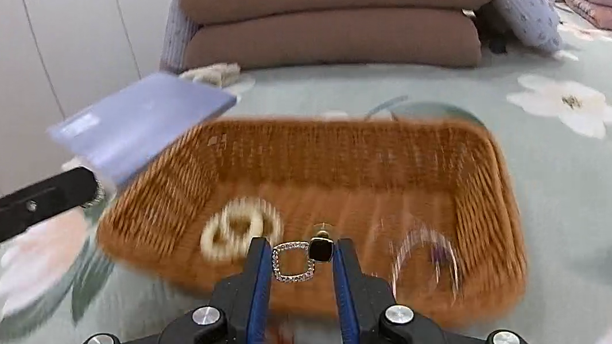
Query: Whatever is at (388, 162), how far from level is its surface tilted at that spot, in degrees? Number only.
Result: 67
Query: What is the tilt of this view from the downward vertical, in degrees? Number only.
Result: 56
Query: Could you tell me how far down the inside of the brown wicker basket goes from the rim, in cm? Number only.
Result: 5
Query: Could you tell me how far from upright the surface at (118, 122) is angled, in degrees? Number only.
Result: 72
